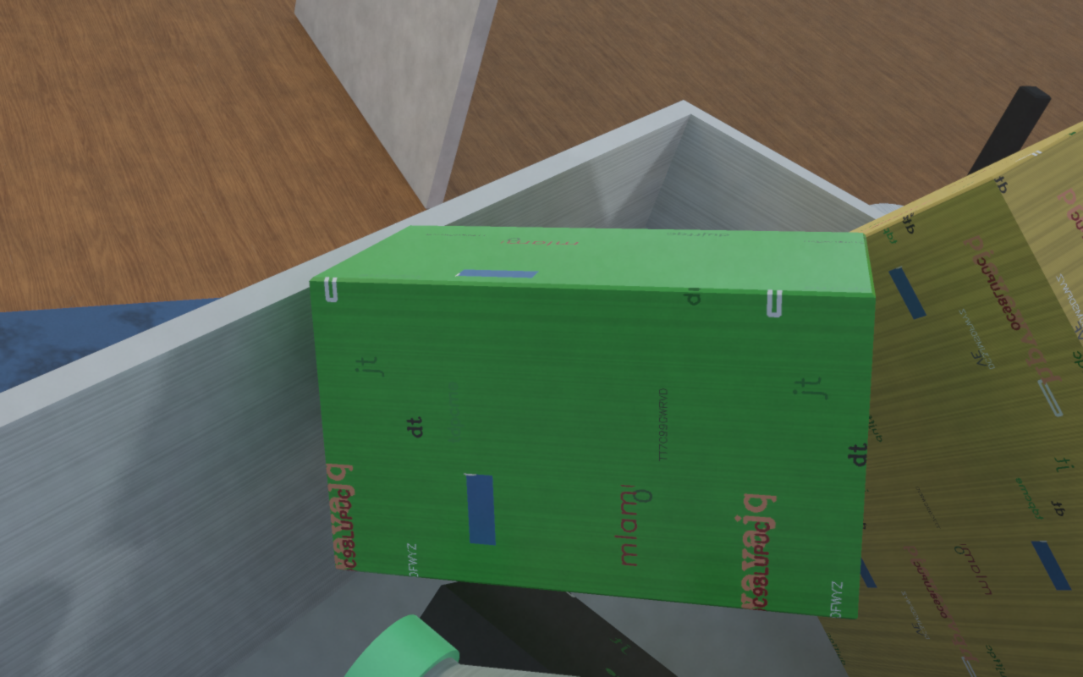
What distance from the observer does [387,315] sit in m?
0.26

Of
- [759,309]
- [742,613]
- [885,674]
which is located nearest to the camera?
[759,309]

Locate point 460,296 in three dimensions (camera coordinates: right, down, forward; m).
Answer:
(-0.018, -0.009, 0.250)

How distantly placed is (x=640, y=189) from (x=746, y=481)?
21.8cm

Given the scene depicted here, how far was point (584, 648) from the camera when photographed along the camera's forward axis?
330 mm

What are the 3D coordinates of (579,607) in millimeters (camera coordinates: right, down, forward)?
(13, 89, 367)

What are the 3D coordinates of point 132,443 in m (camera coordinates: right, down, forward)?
(-0.096, 0.025, 0.260)

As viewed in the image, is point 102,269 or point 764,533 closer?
point 764,533

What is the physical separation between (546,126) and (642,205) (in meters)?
1.89

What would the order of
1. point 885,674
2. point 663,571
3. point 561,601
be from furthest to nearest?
point 885,674, point 561,601, point 663,571

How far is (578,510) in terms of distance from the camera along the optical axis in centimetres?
25.8

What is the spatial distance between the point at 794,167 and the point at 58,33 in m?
1.95

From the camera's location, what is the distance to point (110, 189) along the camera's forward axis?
5.602ft

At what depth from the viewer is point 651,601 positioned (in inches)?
18.14

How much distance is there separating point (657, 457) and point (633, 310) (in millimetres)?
35

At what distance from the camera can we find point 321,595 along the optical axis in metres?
0.41

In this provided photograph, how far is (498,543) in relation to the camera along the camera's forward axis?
0.871 feet

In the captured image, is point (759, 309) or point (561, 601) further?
point (561, 601)

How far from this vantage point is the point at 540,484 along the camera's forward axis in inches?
10.17

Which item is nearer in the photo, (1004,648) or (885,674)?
(1004,648)

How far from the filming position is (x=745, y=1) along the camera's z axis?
3.37 meters

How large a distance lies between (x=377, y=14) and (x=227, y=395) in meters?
1.85

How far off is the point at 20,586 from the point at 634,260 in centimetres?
16.2
